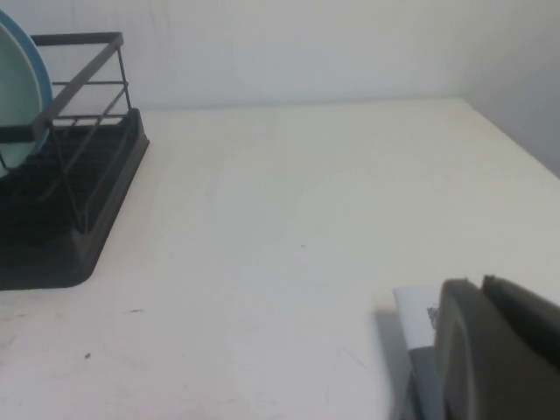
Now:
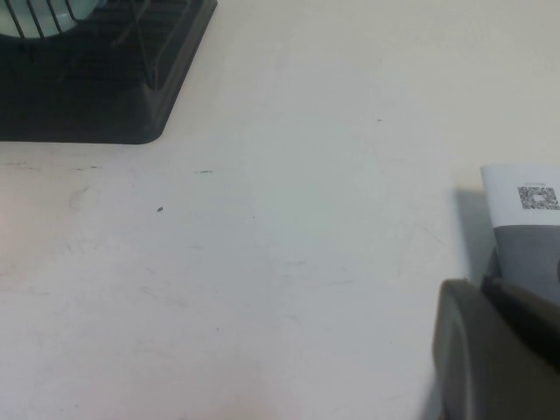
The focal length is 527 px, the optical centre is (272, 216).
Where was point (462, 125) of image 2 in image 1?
[377, 246]
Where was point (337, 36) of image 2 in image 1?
[262, 167]
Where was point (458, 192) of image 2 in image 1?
[377, 313]
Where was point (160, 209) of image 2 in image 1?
[87, 356]
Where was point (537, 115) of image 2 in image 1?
[444, 233]
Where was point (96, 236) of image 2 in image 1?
[20, 391]
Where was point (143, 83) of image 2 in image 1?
[73, 229]
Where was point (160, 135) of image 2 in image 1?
[90, 275]
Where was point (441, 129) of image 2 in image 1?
[359, 251]
